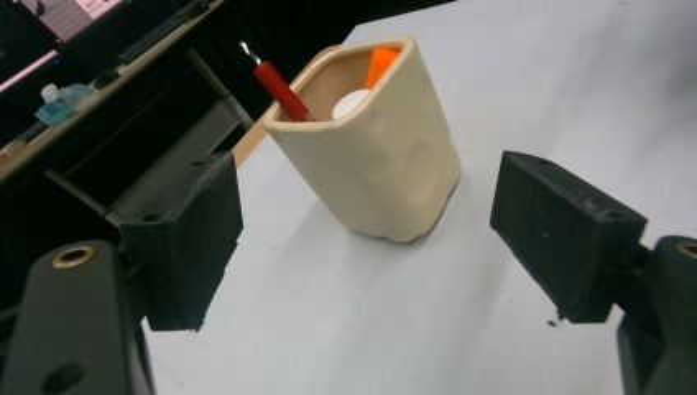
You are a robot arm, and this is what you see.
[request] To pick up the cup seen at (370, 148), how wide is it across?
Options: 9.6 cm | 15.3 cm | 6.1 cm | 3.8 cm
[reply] 9.6 cm
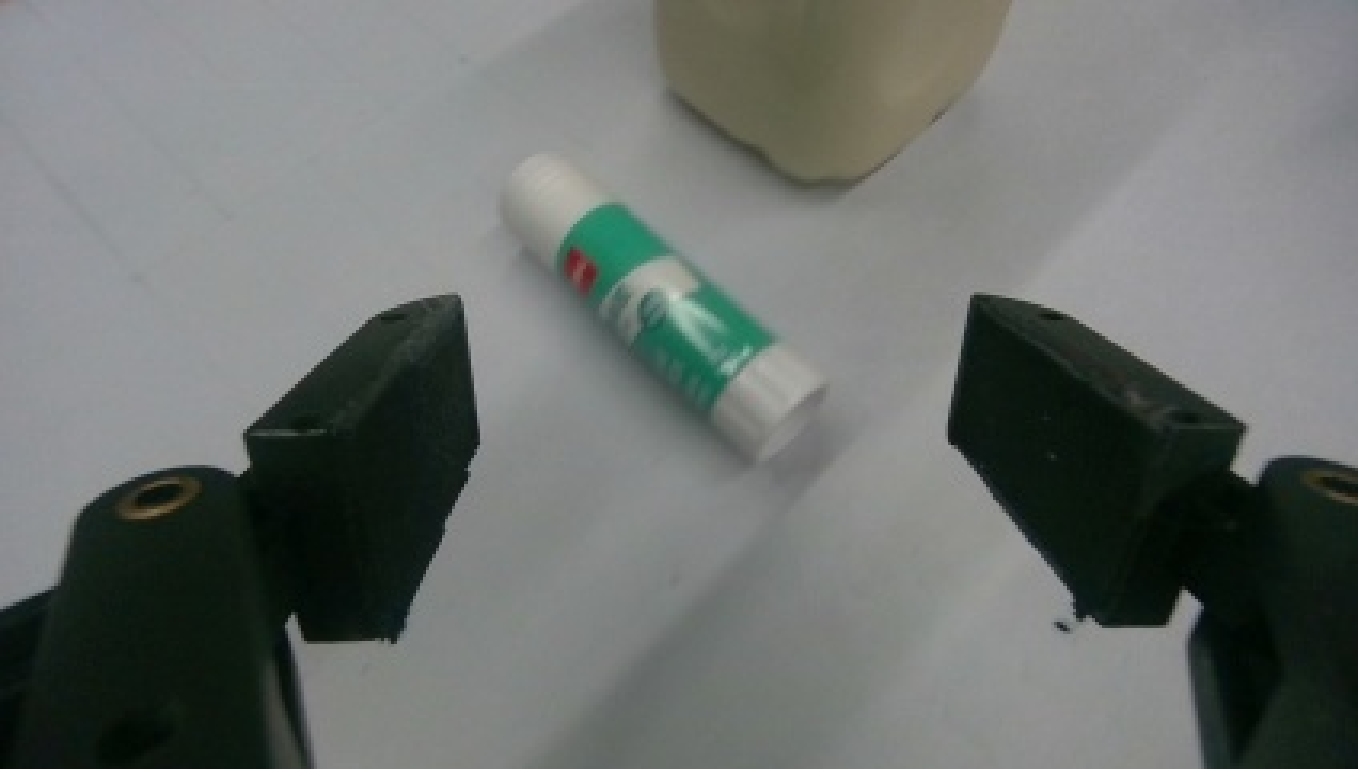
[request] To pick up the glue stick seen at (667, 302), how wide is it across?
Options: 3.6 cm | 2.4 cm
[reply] 2.4 cm
